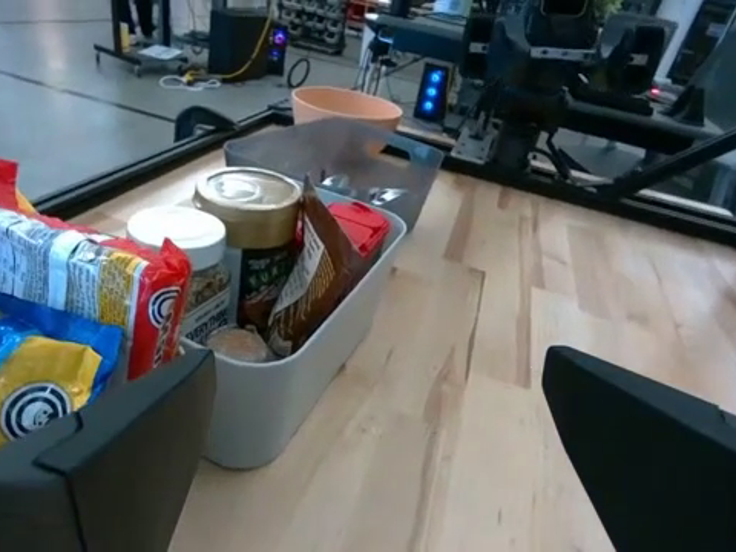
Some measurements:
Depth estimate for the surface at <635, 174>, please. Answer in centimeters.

68.8

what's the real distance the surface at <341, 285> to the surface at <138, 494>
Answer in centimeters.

18.7

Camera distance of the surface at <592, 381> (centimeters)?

9.2

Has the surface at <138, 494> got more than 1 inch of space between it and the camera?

yes

